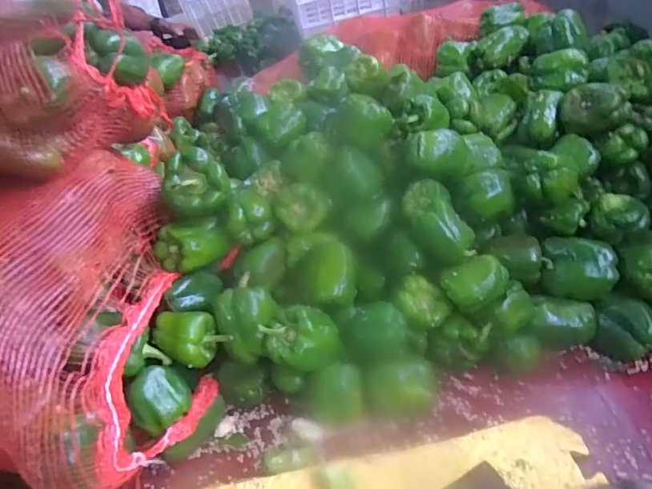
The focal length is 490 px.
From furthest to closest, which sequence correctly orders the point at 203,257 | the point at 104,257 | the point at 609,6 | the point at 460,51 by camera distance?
the point at 609,6 → the point at 460,51 → the point at 203,257 → the point at 104,257

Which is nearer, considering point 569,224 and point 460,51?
point 569,224

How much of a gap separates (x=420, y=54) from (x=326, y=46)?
0.190m

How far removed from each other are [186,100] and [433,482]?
1.106 m

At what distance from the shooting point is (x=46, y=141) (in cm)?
57.6

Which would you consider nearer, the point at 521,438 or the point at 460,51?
the point at 521,438

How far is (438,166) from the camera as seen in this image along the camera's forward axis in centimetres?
66.2

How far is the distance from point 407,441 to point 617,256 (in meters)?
0.355

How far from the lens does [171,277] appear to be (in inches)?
24.38

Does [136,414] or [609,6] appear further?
[609,6]

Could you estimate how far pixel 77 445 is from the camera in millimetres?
431

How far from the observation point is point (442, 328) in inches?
24.61

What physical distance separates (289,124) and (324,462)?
18.38 inches

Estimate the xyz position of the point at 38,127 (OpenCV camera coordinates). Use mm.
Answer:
(-325, -133, 556)

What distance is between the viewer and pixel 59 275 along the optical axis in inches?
20.30

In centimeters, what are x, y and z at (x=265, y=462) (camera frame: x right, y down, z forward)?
(-7.2, 25.8, 58.3)

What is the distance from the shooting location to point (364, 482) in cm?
53.7

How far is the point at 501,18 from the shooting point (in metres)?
0.844

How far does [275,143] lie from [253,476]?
452 mm

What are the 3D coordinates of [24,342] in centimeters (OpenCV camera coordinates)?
(-27.9, 9.1, 45.4)

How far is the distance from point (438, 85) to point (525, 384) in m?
0.449

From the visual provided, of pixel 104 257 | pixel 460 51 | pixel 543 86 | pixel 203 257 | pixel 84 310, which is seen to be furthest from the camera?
pixel 460 51

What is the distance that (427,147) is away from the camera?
649 millimetres
